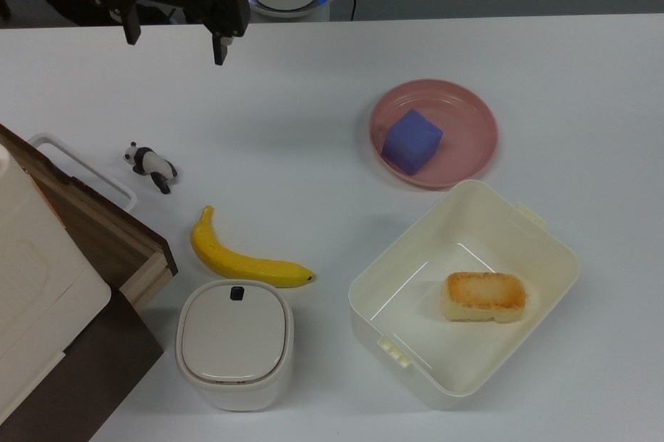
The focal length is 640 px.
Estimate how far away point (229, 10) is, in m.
0.580
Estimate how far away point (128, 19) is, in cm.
62.8
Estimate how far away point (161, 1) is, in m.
0.592
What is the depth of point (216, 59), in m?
0.640
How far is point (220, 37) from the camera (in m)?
0.612
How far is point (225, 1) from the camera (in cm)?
57.3
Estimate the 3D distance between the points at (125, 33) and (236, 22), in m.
0.127
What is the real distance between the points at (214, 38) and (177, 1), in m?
0.051
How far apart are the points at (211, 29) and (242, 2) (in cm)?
4.0
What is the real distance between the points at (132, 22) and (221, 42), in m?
0.095
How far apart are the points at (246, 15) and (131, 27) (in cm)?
12.2
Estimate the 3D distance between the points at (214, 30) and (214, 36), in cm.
0.8
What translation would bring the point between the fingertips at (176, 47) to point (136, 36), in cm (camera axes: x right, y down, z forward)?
-4.1, -1.0, -0.2
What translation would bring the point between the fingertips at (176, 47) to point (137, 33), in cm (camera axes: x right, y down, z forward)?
-4.1, -1.5, 0.1
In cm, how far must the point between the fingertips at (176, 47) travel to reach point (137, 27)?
4.4
